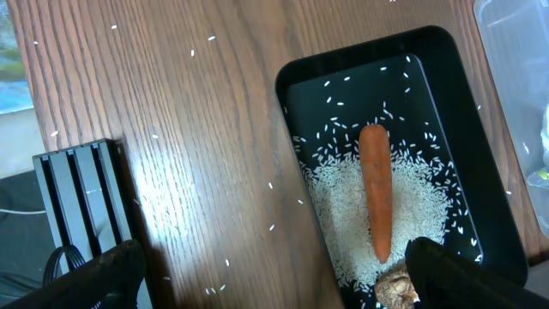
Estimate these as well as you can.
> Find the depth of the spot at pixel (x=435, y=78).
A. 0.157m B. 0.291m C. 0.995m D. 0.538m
B. 0.291m
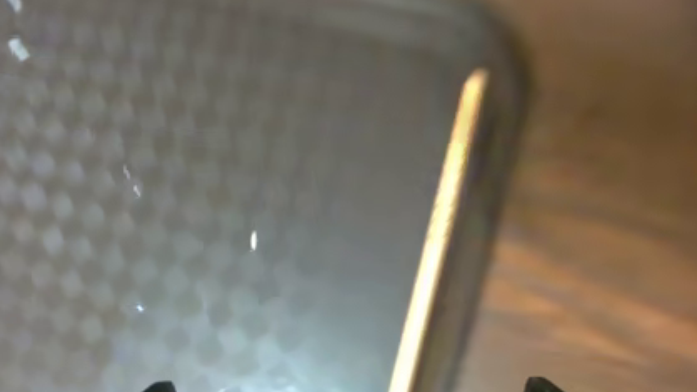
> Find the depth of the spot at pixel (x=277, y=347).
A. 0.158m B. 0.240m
B. 0.240m
